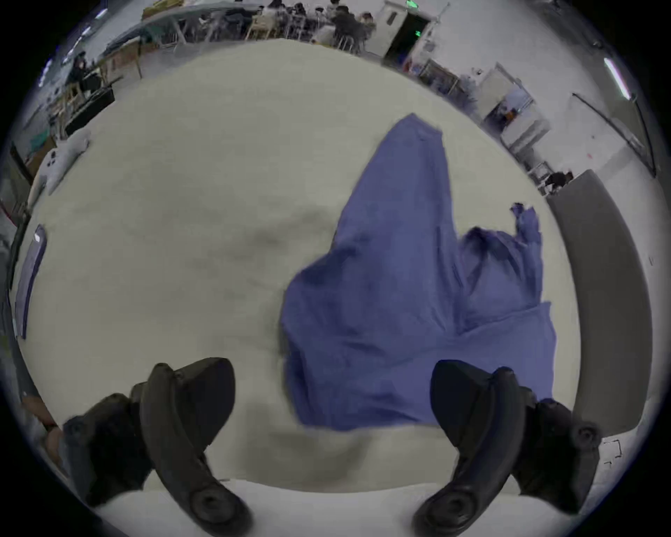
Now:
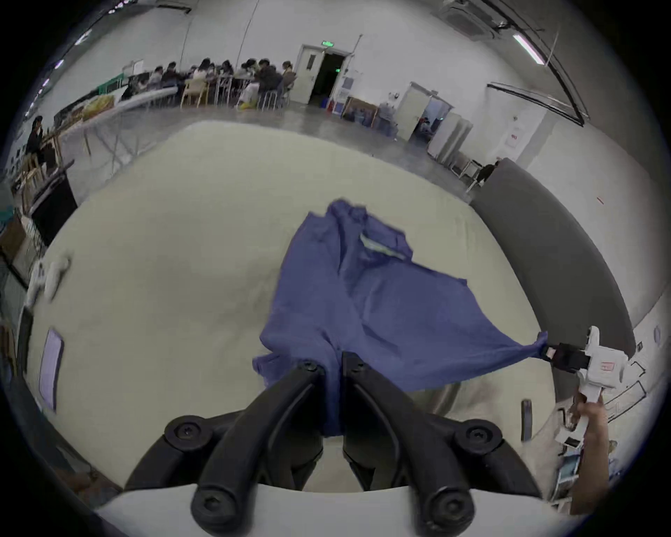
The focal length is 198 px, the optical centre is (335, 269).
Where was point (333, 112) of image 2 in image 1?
[410, 71]
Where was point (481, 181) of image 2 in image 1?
[549, 186]
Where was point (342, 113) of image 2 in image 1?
[420, 74]
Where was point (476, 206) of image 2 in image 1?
[553, 206]
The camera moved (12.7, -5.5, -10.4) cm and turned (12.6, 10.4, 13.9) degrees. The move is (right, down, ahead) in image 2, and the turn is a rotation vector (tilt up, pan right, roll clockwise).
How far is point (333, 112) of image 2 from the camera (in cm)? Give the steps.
Match in image 1: (410, 71)
Lens distortion: too large to triangulate
Estimated depth ~ 486.8 cm
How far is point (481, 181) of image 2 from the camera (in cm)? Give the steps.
Match in image 1: (549, 186)
Lens distortion: too large to triangulate
Estimated depth ~ 362.8 cm
